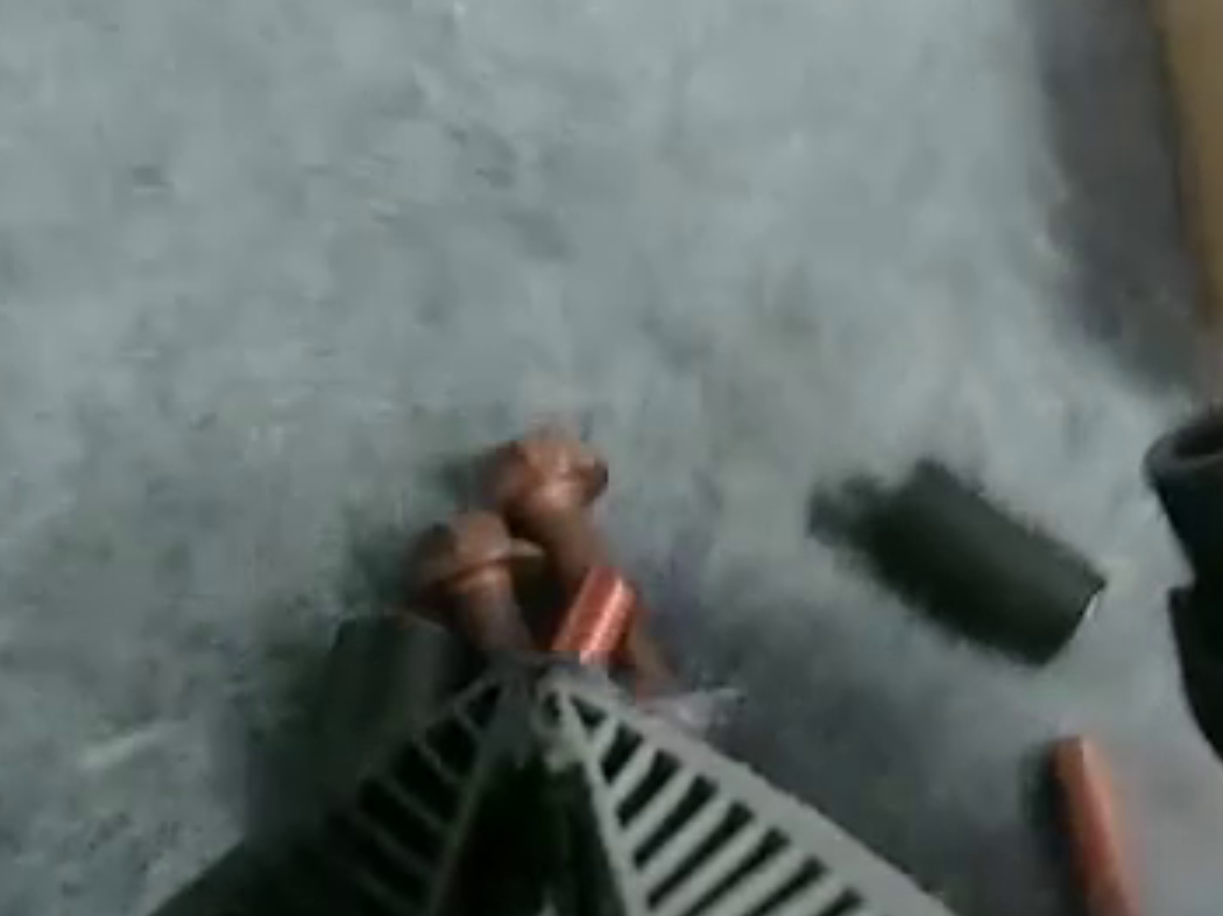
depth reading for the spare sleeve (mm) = 229
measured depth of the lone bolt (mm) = 213
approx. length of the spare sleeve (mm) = 38
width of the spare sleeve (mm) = 19
